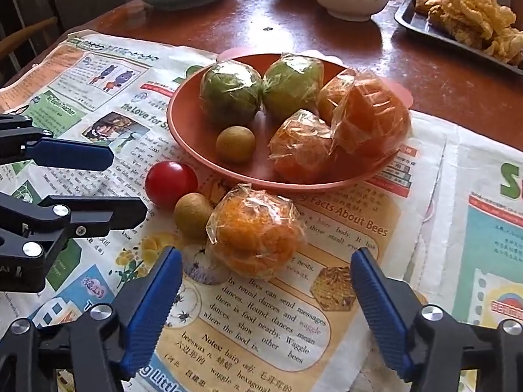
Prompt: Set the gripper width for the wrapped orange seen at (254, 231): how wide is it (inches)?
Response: 1.6 in

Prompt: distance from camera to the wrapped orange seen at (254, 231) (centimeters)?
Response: 12.2 cm

